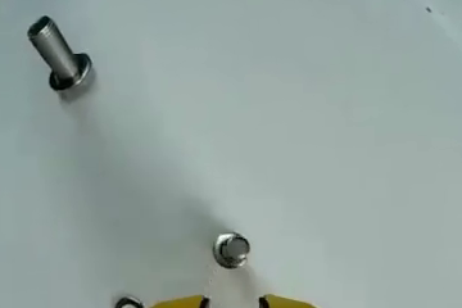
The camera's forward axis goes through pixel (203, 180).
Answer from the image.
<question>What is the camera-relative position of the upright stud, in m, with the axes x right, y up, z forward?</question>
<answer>(0.007, -0.039, 0.145)</answer>
